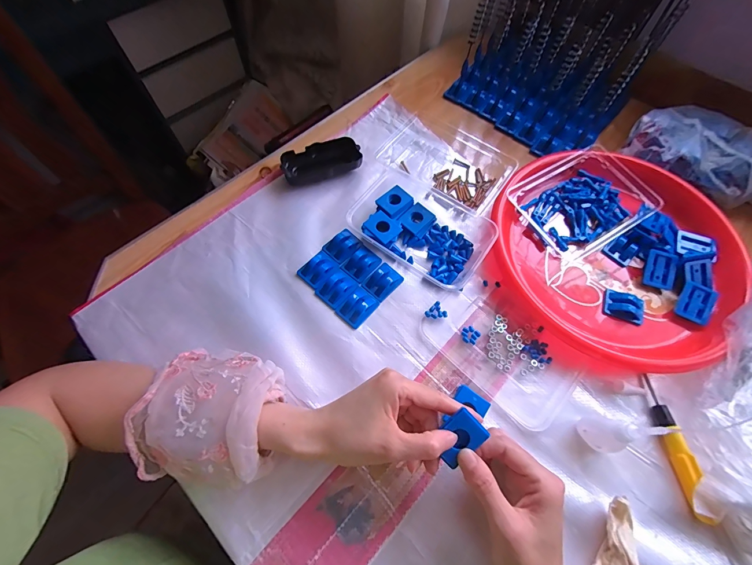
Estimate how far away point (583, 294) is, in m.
0.400
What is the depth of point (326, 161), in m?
0.465
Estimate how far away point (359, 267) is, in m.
0.411
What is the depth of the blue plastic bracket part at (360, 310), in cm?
39.4
